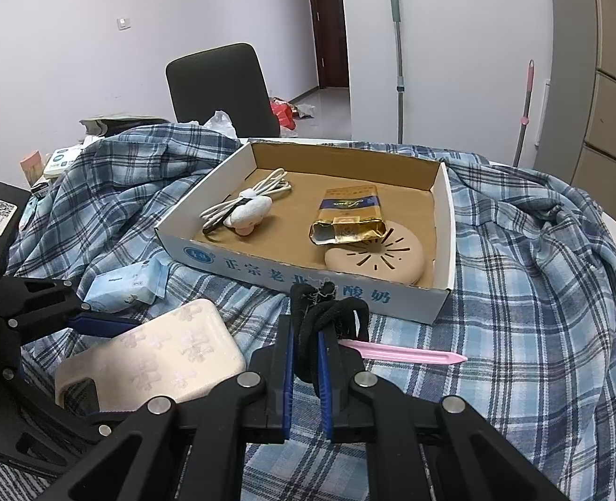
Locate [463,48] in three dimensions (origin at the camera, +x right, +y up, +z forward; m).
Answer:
(0.660, 0.845, 0.859)

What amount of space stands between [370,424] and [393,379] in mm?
112

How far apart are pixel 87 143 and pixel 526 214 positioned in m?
0.701

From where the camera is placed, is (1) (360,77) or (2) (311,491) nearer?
(2) (311,491)

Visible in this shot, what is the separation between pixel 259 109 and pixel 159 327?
1.060 metres

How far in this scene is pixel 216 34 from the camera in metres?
1.789

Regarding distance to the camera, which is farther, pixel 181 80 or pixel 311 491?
pixel 181 80

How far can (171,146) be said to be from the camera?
1.093ft

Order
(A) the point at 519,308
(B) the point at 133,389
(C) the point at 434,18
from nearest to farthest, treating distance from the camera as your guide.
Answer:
(B) the point at 133,389
(A) the point at 519,308
(C) the point at 434,18

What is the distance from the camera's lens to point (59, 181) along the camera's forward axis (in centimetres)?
29.1

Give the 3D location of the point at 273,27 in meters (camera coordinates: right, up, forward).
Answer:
(-0.355, 2.371, 2.393)

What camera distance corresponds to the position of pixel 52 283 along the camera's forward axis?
0.495ft

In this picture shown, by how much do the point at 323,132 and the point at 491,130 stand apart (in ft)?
5.423

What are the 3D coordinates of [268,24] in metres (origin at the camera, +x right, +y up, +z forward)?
(-0.391, 2.361, 2.322)

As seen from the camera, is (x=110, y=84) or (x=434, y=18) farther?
(x=110, y=84)

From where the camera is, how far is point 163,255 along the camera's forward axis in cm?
25.8

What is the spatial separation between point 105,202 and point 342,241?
1.064 feet

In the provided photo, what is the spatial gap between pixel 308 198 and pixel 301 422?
227 millimetres

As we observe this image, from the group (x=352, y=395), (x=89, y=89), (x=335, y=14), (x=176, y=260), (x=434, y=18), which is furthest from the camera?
(x=335, y=14)

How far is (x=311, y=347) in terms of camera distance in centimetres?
10.8

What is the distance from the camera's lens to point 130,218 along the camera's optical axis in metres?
0.318

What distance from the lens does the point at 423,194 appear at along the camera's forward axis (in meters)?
0.305

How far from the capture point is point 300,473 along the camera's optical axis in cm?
12.5
